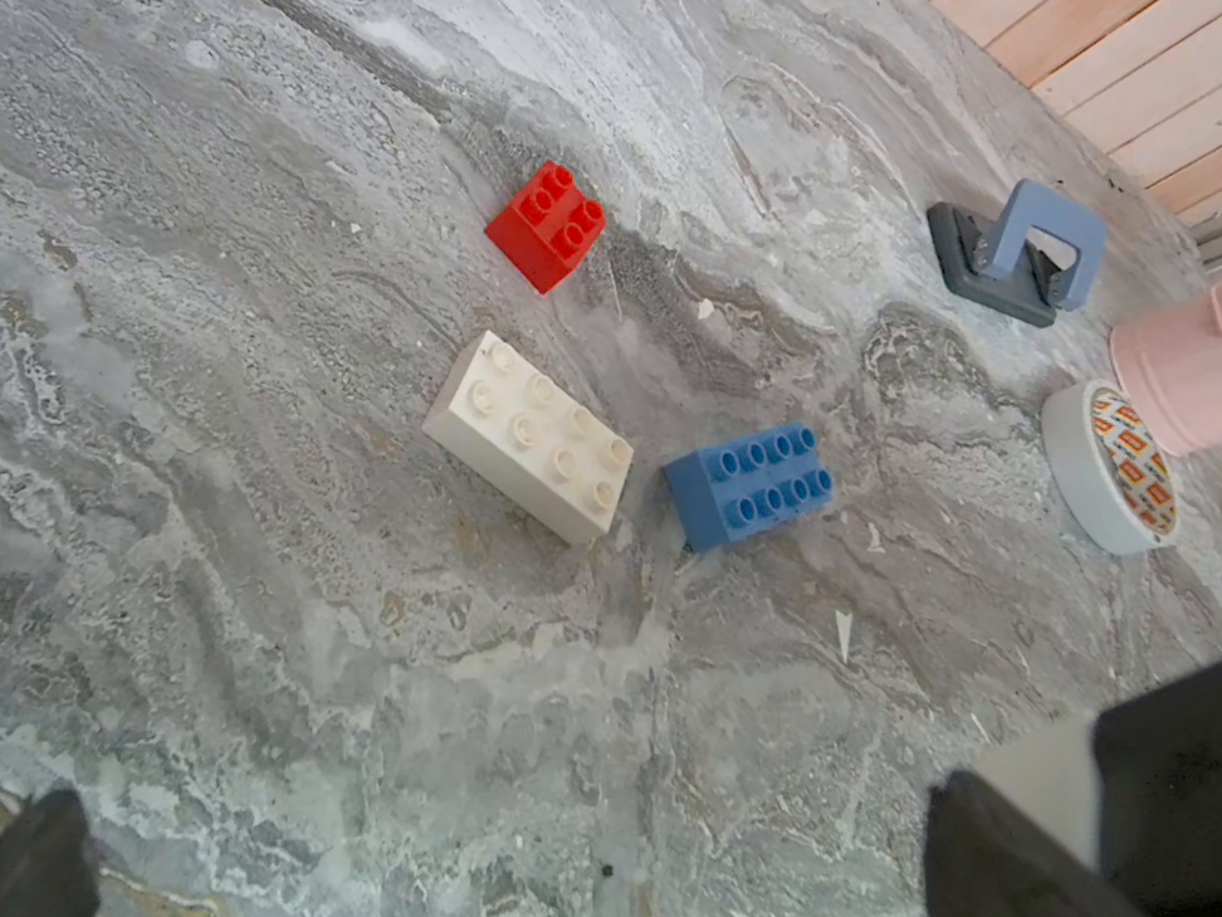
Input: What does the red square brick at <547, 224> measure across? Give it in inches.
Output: 1.5 in
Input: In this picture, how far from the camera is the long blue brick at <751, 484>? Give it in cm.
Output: 30.6 cm
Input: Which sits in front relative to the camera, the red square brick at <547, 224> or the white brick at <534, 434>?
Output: the white brick
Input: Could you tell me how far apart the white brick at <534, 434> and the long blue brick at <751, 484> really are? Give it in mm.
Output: 95 mm
